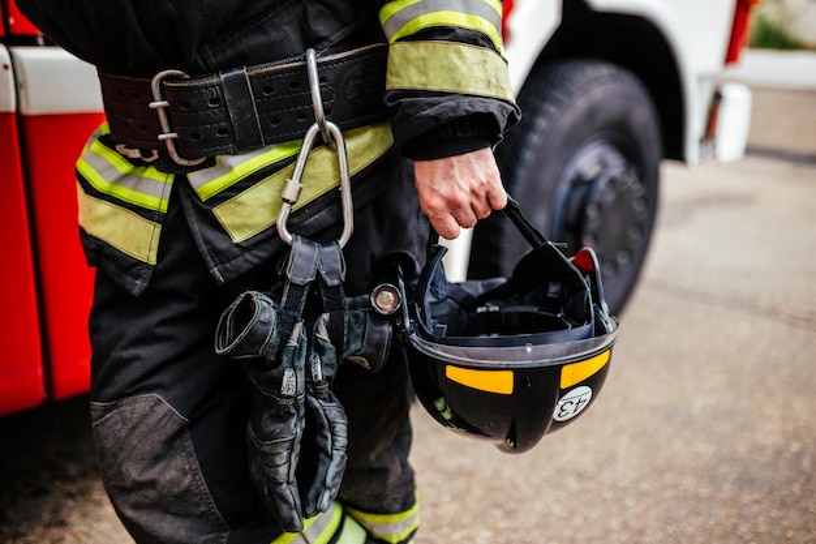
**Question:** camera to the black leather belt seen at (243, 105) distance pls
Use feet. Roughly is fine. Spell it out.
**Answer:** four feet

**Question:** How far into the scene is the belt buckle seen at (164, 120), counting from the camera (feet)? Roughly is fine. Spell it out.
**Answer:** four feet

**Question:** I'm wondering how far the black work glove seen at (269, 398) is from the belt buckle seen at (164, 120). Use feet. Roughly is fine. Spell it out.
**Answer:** one foot

